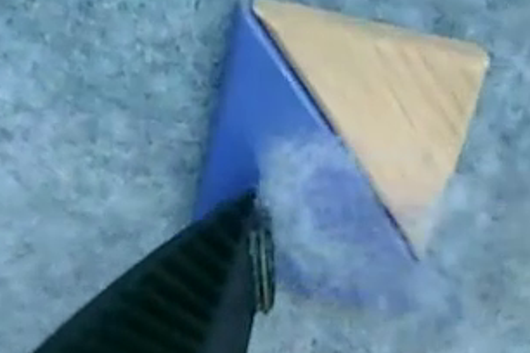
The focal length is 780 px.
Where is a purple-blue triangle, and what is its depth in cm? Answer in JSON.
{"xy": [265, 108], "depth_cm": 11.5}
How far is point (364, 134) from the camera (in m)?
0.12
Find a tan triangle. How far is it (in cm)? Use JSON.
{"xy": [395, 90], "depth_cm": 11.3}
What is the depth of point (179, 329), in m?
0.10
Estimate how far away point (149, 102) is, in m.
0.12
